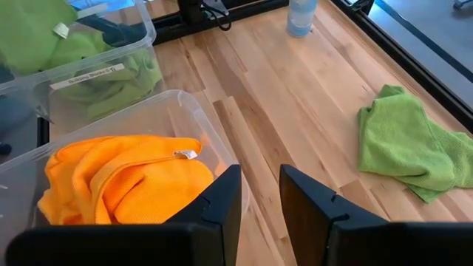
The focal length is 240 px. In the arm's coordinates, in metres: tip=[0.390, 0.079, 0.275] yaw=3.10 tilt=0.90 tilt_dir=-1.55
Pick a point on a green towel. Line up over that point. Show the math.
Green towel: at (419, 154)
Spot straight below the gripper: (262, 245)
Offset right in the image ≈ 0.255 m
Offset up in the image ≈ 0.130 m
Image right, in the arm's axes = (cos(yaw), sin(yaw)) = (cos(3.10), sin(3.10)) = (-0.999, 0.042)
Image up, in the arm's axes = (-sin(yaw), cos(yaw)) = (-0.042, -0.999)
Move = offset right × image right + offset up × image up = 0.255 × (-0.999, 0.042) + 0.130 × (-0.042, -0.999) = (-0.260, -0.119) m
Goal = tip + move = (0.390, 0.079) + (-0.260, -0.119) = (0.130, -0.040) m
Length of the move = √((-0.260)² + (-0.119)²) = 0.286 m
Already lined up (within 0.02 m)? 0.286 ≥ 0.02, so no
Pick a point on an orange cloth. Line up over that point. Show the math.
Orange cloth: at (122, 182)
Spot straight below the gripper: (262, 245)
Offset right in the image ≈ -0.150 m
Offset up in the image ≈ 0.047 m
Image right, in the arm's axes = (cos(yaw), sin(yaw)) = (cos(3.10), sin(3.10)) = (-0.999, 0.042)
Image up, in the arm's axes = (-sin(yaw), cos(yaw)) = (-0.042, -0.999)
Move = offset right × image right + offset up × image up = -0.150 × (-0.999, 0.042) + 0.047 × (-0.042, -0.999) = (0.148, -0.053) m
Goal = tip + move = (0.390, 0.079) + (0.148, -0.053) = (0.538, 0.026) m
Length of the move = √(0.148² + (-0.053)²) = 0.157 m
Already lined up (within 0.02 m)? 0.157 ≥ 0.02, so no
